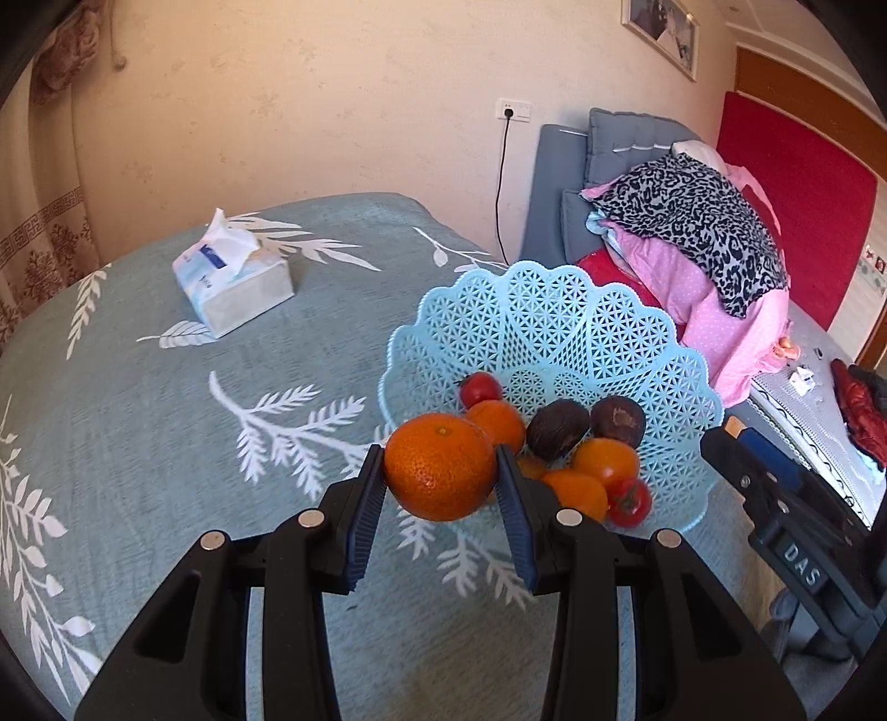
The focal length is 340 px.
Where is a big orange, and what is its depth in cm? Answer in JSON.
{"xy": [438, 456], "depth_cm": 10.3}
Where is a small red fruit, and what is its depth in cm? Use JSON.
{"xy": [475, 389], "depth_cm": 21.0}
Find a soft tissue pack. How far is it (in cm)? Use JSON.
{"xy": [232, 279], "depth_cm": 24.5}
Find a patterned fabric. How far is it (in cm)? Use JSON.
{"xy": [672, 198], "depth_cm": 100.9}
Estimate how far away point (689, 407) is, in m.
0.186
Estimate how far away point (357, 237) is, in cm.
40.1
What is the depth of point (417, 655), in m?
0.121
